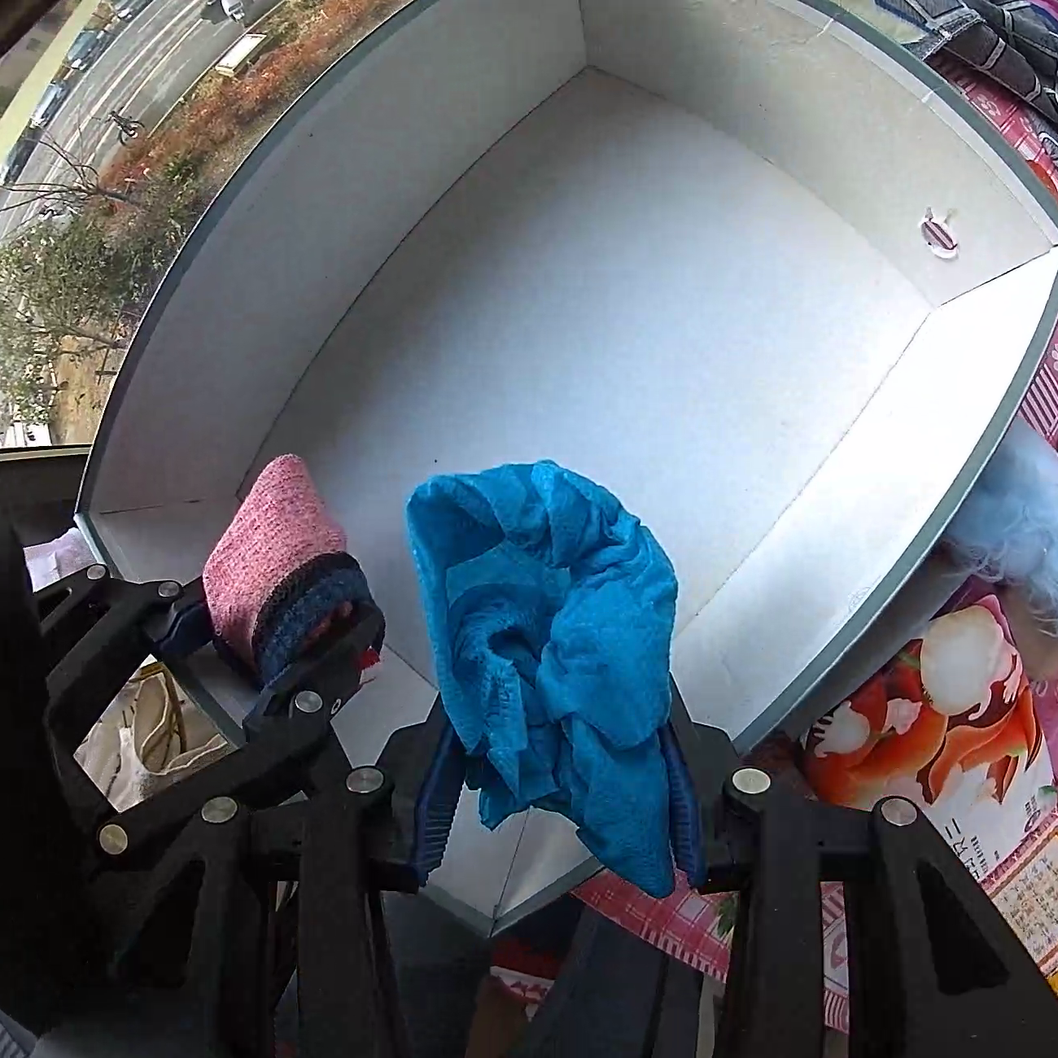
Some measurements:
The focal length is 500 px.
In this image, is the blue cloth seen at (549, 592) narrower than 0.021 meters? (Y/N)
N.
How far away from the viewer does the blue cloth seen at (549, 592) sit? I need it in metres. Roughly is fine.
0.09 meters.
